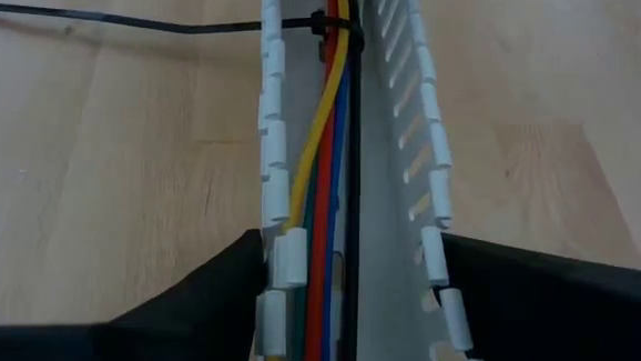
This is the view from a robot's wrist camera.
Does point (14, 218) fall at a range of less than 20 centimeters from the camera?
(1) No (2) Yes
(2) Yes

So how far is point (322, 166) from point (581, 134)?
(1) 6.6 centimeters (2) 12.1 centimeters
(2) 12.1 centimeters

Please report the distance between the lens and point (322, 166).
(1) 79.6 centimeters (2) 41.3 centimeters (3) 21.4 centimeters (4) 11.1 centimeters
(4) 11.1 centimeters

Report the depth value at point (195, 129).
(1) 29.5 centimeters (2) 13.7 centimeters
(2) 13.7 centimeters

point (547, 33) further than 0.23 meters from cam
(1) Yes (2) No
(2) No

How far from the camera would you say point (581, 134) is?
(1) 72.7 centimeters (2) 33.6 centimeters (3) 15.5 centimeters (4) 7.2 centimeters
(3) 15.5 centimeters

